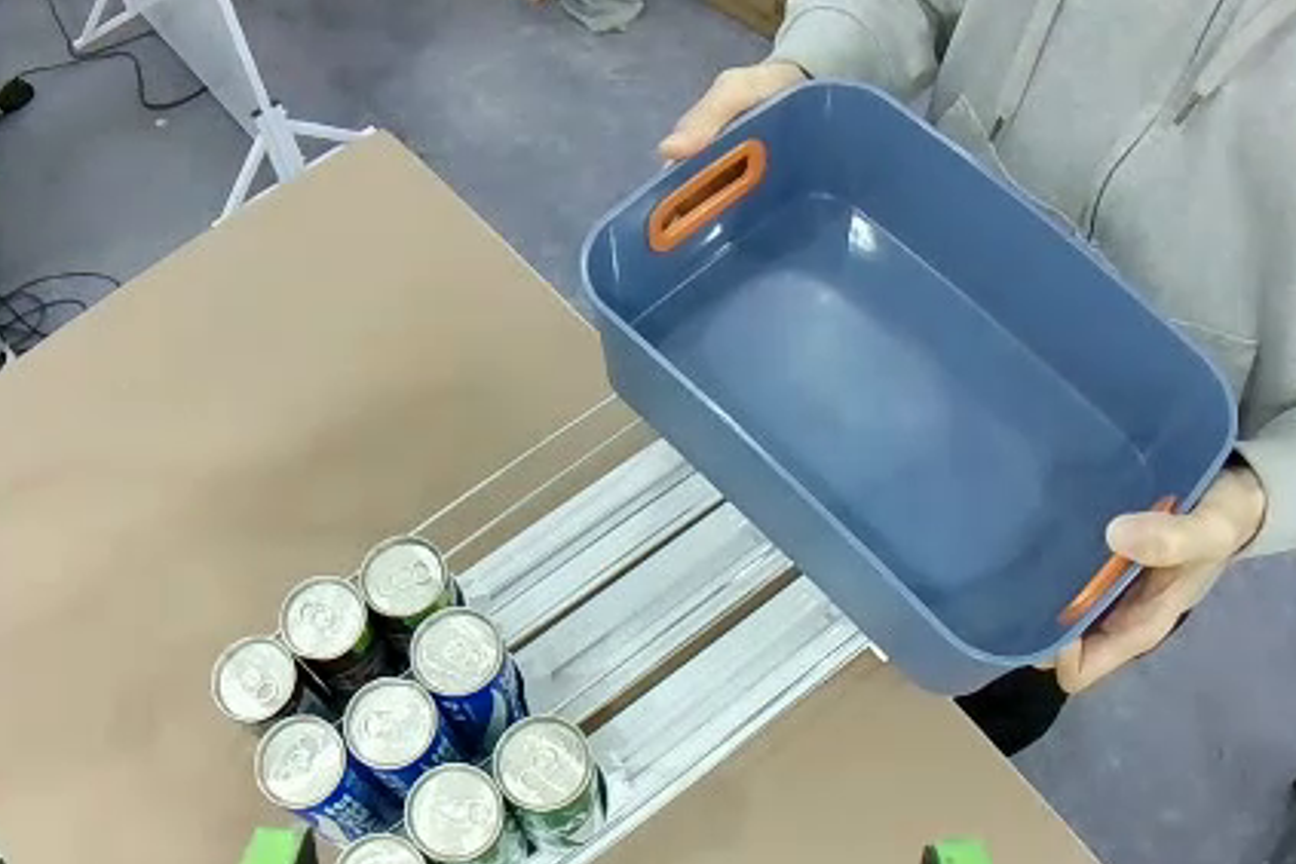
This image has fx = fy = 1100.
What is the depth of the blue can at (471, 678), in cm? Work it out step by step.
Real span ≈ 4.6 cm
Endpoints: (436, 702), (507, 654)
Span in the image = sqrt((507 - 436)^2 + (702 - 654)^2) = 86 px
Distance = focal length * real span / span in the image = 1100 * 4.6 / 86 = 58.8 cm
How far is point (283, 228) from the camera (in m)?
0.923
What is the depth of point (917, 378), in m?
0.575
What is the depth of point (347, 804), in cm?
58.8
